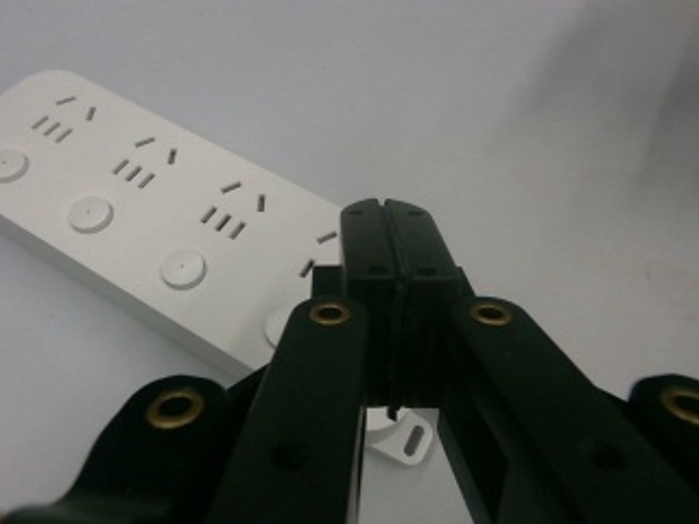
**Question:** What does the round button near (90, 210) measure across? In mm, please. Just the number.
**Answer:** 15

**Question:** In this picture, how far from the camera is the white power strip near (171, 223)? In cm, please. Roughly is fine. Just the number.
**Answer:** 17

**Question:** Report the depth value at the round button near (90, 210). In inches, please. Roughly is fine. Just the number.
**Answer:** 7

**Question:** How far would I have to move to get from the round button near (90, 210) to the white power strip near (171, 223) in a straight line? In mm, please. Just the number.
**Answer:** 29

